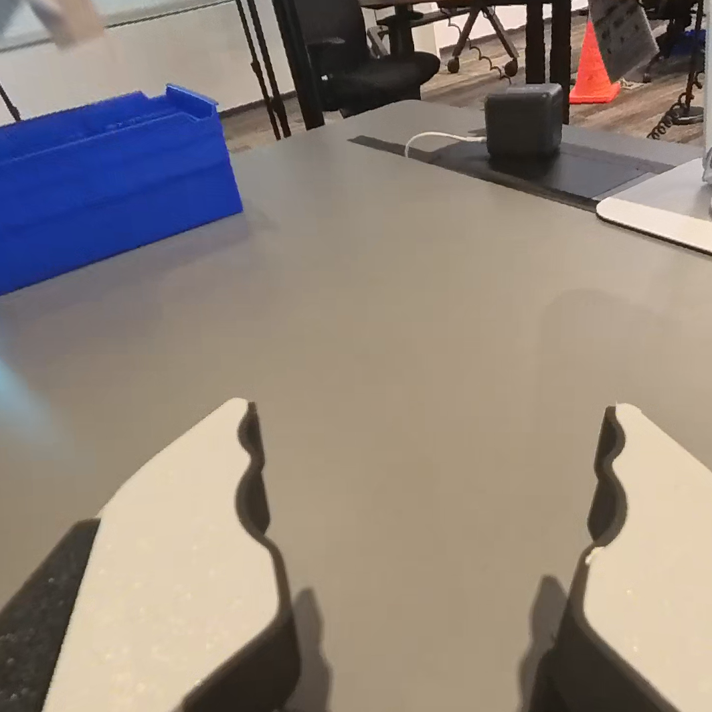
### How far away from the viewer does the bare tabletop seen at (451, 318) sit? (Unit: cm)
It's 37.1 centimetres away.

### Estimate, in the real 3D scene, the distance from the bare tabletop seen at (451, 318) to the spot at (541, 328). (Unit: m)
Estimated: 0.063 metres.

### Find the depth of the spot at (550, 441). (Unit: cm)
25.6 centimetres.

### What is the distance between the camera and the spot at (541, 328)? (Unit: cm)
About 33.8 centimetres.

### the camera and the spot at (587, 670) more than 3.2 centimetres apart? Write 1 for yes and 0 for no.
1

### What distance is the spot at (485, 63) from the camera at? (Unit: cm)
It's roughly 513.0 centimetres from the lens.

